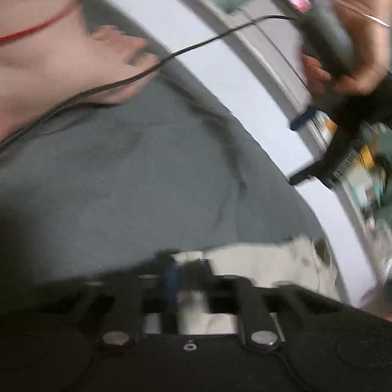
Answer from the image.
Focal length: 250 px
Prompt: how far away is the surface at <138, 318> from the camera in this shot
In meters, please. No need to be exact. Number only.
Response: 0.06

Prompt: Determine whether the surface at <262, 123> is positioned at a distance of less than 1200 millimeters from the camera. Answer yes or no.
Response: Yes.

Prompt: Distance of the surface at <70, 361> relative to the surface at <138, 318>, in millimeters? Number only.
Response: 24

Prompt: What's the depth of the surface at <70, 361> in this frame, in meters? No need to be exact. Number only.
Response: 0.04

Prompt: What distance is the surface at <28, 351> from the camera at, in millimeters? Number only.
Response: 43

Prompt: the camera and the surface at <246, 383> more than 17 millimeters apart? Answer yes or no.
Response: Yes.

